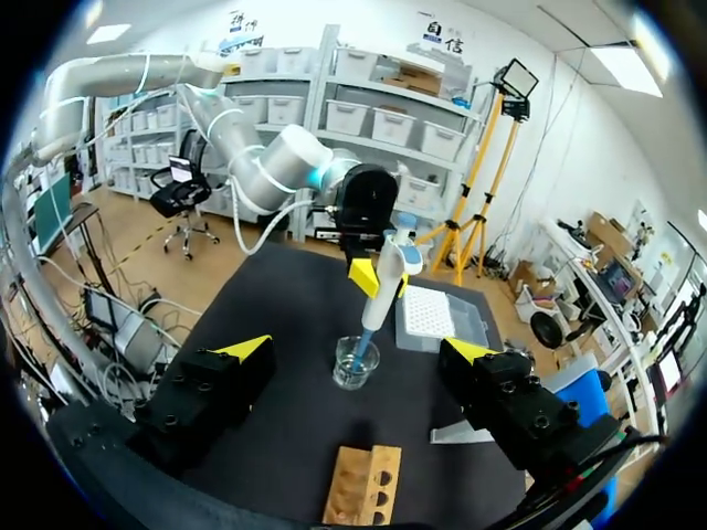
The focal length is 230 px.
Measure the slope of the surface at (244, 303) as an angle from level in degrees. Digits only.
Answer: 0
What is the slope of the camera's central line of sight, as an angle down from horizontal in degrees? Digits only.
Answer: 38
